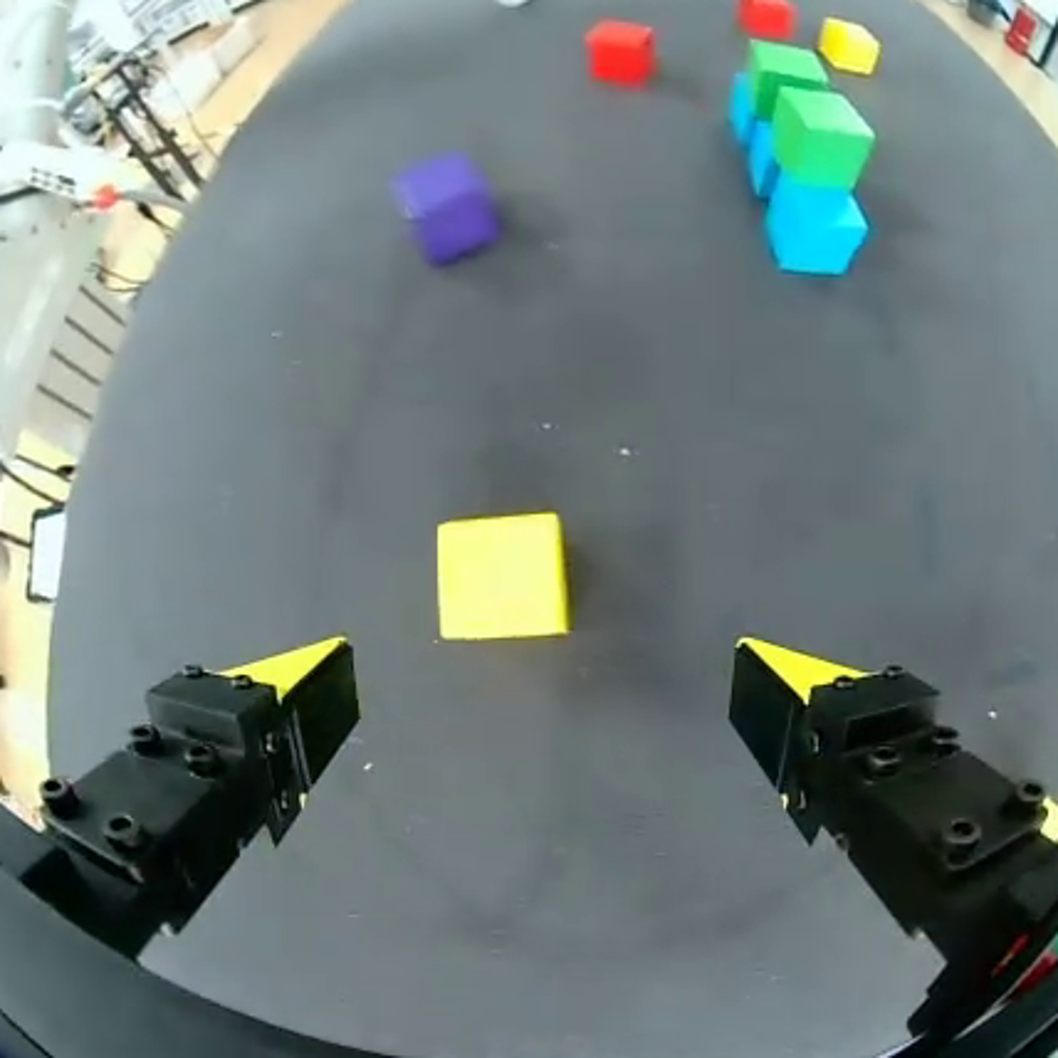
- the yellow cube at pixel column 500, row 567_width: 3 cm
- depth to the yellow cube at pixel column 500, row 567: 13 cm
